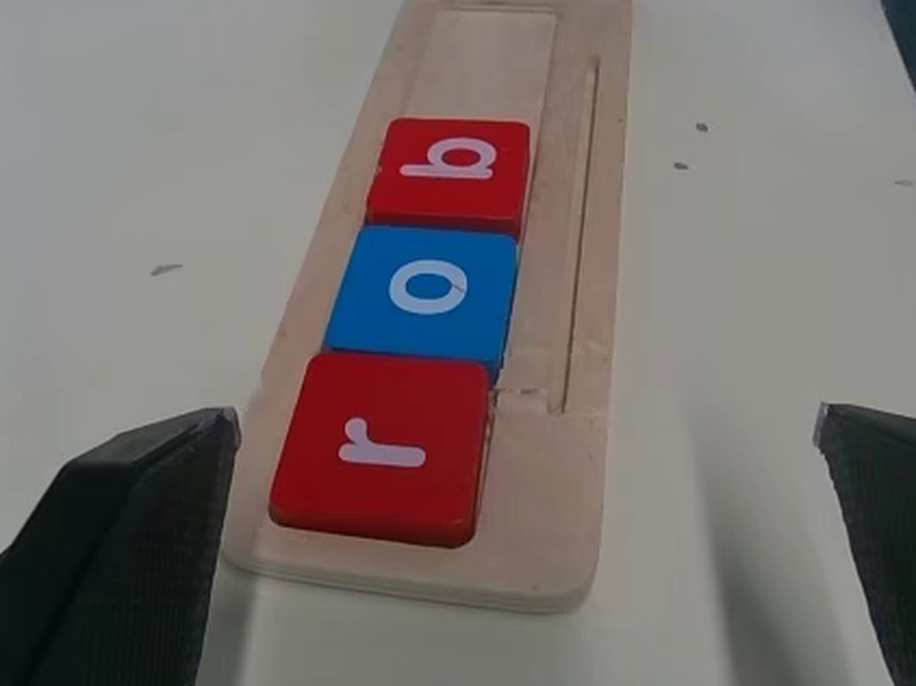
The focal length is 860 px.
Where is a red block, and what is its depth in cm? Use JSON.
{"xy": [385, 439], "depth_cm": 13.3}
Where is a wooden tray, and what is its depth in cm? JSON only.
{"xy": [530, 55], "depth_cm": 21.0}
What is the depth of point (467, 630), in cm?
12.5
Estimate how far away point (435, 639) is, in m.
0.124
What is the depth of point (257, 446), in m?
0.140
